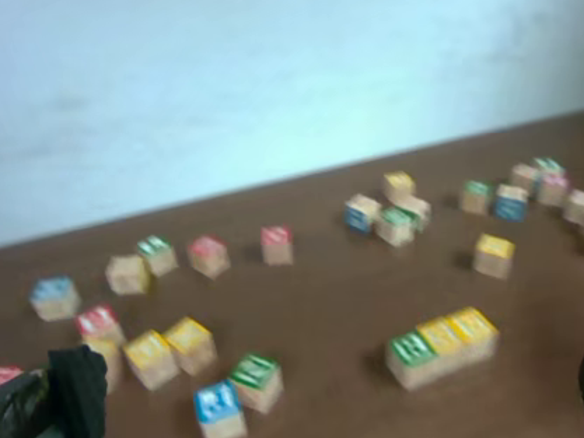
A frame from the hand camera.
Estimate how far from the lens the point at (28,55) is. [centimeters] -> 53.0cm
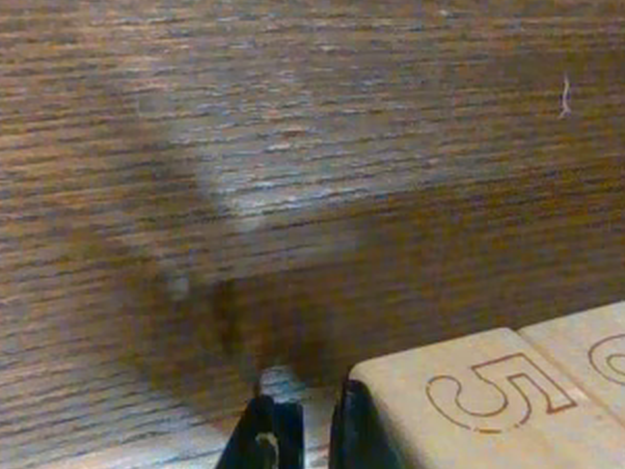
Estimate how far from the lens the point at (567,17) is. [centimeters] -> 9.1cm
